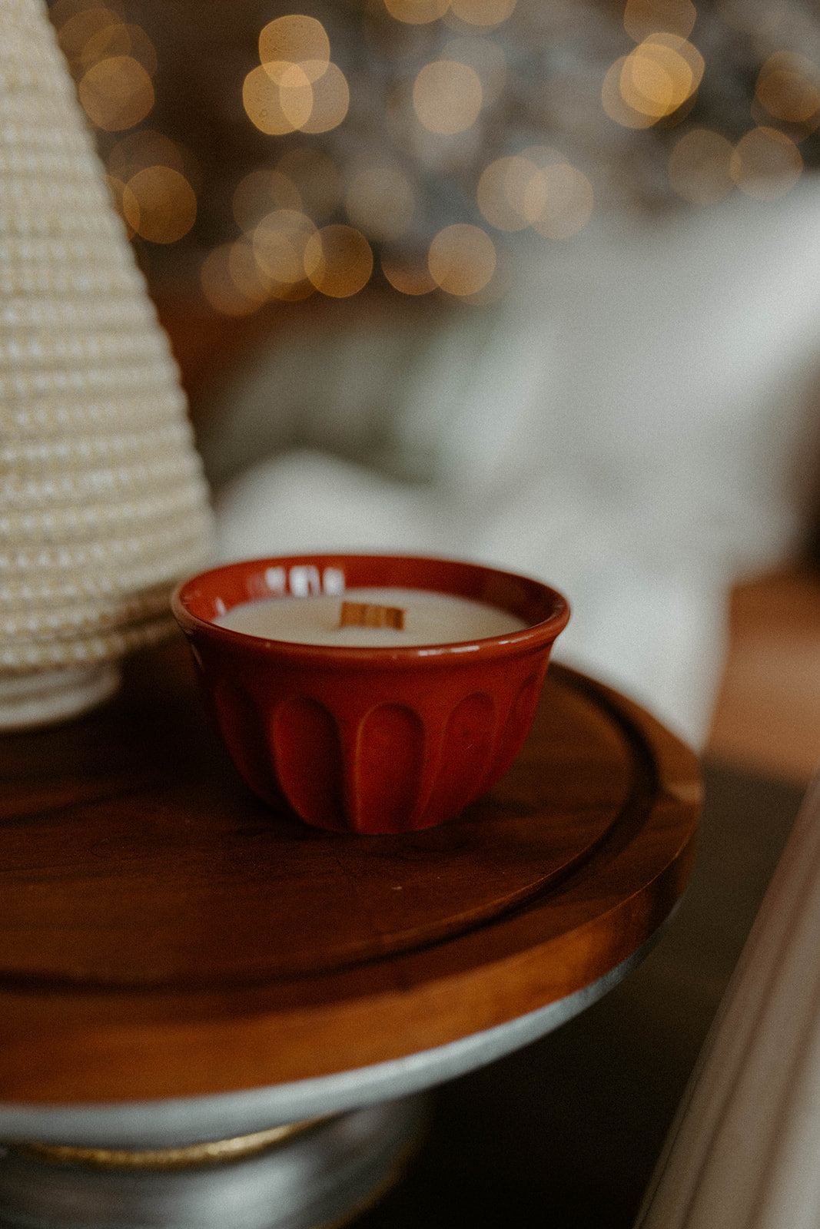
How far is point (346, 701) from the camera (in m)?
0.281
